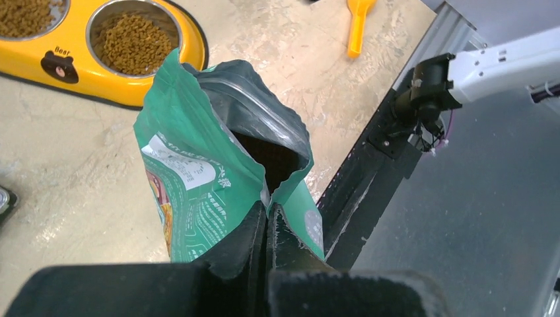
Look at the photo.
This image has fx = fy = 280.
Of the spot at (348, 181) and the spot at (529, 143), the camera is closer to the spot at (348, 181).
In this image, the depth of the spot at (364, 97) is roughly 22.3 inches.
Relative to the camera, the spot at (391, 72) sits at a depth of 23.2 inches.
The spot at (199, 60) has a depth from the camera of 19.4 inches.
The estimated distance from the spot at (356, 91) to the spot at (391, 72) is 3.8 inches.
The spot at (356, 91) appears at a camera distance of 22.2 inches.
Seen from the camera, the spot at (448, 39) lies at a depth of 24.9 inches.
